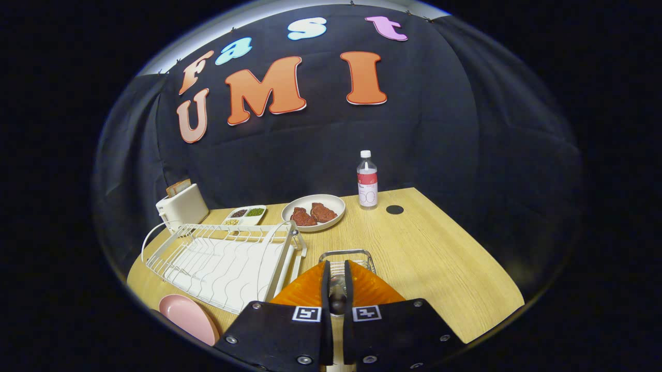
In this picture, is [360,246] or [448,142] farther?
[448,142]

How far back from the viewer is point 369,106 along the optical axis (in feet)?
1.78

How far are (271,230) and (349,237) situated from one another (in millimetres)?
203

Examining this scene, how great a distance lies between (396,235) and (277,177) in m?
0.51

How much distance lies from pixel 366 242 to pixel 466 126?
681 millimetres

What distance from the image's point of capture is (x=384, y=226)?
0.41 m

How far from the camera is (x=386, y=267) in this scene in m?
0.28

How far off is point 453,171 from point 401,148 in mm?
273

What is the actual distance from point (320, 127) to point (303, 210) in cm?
34.3

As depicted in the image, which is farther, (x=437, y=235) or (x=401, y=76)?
(x=401, y=76)

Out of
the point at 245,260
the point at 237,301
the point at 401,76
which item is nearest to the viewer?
the point at 237,301

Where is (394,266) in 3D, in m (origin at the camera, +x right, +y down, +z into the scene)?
(0.111, 0.157, 0.275)

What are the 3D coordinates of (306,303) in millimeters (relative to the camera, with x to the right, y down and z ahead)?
(-16, 72, 76)

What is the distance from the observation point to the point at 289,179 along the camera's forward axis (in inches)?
26.16

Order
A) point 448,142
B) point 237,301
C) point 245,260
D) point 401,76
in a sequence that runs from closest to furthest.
1. point 237,301
2. point 245,260
3. point 401,76
4. point 448,142

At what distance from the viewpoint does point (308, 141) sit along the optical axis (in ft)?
1.97

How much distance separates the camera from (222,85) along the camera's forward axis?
456mm

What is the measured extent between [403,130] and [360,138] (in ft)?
0.58

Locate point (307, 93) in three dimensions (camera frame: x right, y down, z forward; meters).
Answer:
(-0.101, -0.419, 0.516)

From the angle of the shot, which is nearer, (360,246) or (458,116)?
(360,246)

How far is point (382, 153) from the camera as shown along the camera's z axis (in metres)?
0.62

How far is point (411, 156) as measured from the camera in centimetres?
63.1

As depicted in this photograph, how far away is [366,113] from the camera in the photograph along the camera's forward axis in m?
0.56
